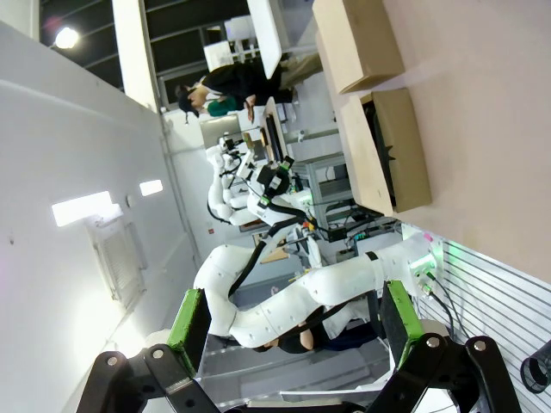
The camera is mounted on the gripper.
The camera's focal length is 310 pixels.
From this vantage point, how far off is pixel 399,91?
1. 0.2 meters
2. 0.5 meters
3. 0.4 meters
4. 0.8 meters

2. 0.5 meters

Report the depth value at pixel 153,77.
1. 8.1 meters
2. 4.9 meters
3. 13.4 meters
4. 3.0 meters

2. 4.9 meters

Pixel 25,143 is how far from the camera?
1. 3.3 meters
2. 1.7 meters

2. 1.7 meters

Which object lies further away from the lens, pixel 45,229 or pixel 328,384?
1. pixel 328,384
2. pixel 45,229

1. pixel 328,384

